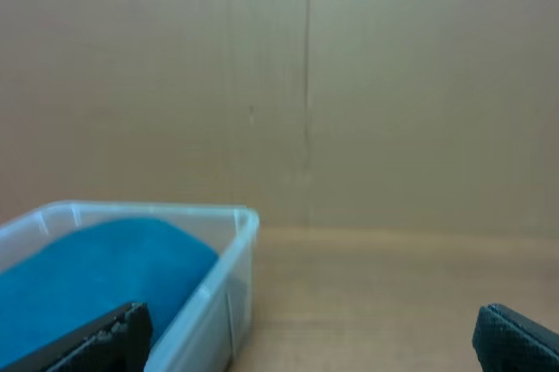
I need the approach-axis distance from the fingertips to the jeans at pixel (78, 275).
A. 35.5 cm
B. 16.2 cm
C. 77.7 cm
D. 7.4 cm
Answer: B. 16.2 cm
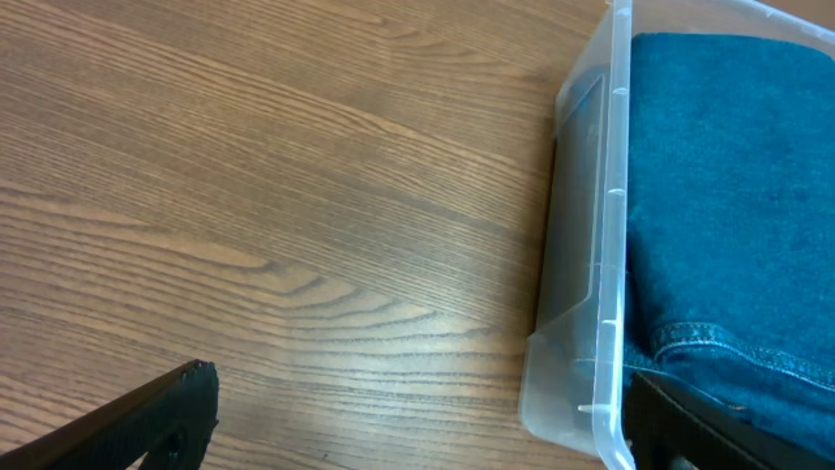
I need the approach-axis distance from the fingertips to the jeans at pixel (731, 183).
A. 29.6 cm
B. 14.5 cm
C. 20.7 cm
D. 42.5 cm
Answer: C. 20.7 cm
